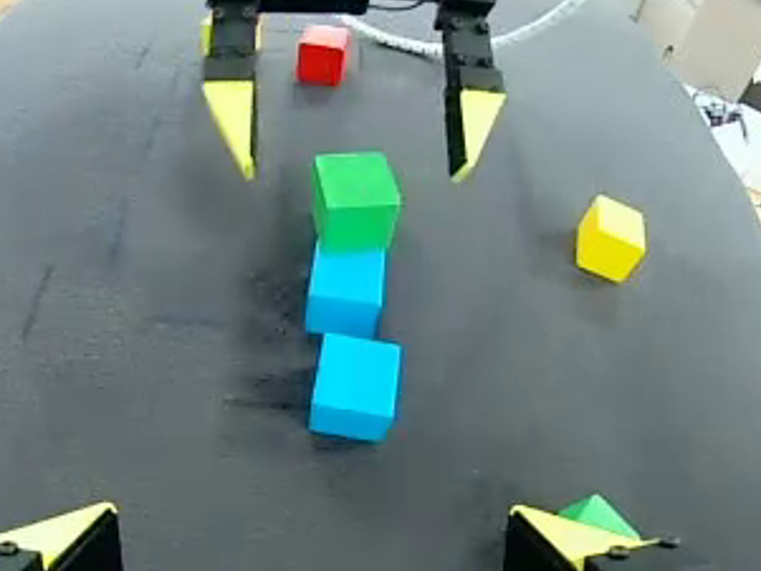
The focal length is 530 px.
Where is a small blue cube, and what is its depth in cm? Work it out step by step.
Pixel: (355, 385)
Opposite edges: (348, 438), (365, 339)
Size in the image = √((365 - 348)² + (438 - 339)²) = 100 px
Real size ≈ 3.9 cm
Depth = focal length · real size / size in the image = 530 · 3.9 / 100 = 20.7 cm
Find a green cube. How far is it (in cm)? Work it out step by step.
Pixel: (355, 188)
Opposite edges: (357, 152), (357, 248)
Size in the image = 248 - 152 = 96 px
Real size ≈ 4.0 cm
Depth = focal length · real size / size in the image = 530 · 4.0 / 96 = 22.1 cm
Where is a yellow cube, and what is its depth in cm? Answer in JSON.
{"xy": [615, 231], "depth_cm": 24.4}
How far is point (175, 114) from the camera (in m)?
0.31
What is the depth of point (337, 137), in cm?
30.9
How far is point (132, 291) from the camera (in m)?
0.24
